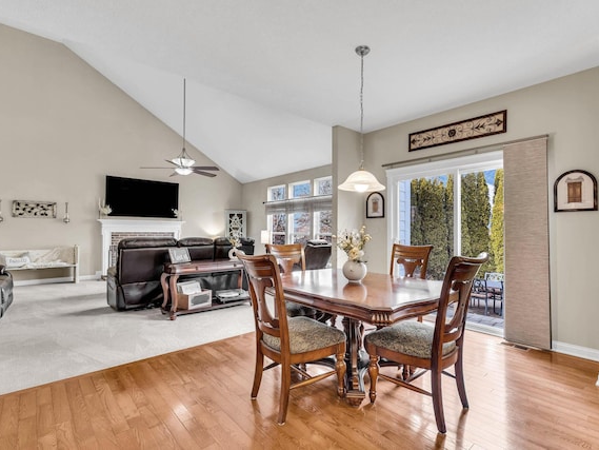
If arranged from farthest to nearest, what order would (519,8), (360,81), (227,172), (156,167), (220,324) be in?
(227,172), (156,167), (220,324), (360,81), (519,8)

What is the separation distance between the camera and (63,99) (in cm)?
706

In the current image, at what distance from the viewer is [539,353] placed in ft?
9.46

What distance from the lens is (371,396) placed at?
6.78ft

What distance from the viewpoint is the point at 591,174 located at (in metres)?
2.71

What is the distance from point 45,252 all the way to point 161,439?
684 cm

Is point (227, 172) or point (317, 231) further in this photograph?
point (227, 172)

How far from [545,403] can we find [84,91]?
9354mm

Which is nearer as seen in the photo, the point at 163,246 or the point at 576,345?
the point at 576,345

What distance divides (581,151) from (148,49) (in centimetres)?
402

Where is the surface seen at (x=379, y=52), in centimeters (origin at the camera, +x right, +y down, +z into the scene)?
(70, -150, 268)

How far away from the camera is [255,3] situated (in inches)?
84.8

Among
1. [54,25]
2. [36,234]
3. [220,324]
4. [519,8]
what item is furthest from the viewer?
[36,234]

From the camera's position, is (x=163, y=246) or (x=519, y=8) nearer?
(x=519, y=8)

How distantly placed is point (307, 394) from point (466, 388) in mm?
1178

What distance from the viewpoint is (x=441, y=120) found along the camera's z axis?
12.7ft

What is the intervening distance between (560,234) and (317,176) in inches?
211

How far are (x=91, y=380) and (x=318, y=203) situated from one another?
18.5ft

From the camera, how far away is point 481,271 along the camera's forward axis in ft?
12.2

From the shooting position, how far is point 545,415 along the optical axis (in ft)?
6.21

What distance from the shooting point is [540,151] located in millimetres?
2998

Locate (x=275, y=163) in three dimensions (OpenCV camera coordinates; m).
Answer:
(-0.62, -1.62, 8.30)

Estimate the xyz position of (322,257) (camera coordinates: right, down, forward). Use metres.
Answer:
(0.37, 0.51, 4.86)
